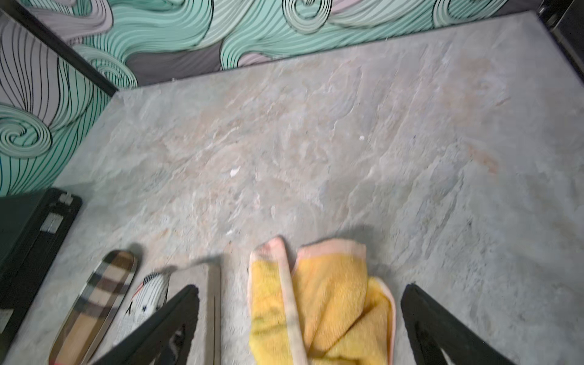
Of the two upright gridlines in a rule-of-thirds overlay, which one, right or left, is closer to the plaid case near (98, 302)? left
From which side should air be blown at the plaid case near (98, 302) to move it away from the photo's middle, right or left? right
